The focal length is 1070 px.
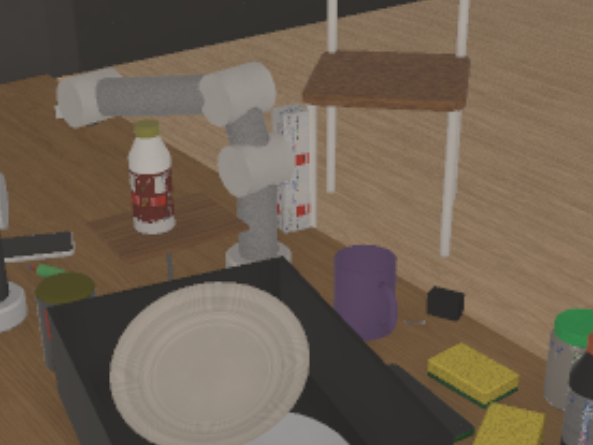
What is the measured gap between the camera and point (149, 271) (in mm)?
1545

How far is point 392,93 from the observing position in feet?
9.450

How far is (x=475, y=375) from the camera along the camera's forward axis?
49.68 inches

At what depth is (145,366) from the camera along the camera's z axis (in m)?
1.192

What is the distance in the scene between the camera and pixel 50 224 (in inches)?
66.48

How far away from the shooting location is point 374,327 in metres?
1.369

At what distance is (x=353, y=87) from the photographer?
9.618 feet

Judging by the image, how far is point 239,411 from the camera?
114.7 cm
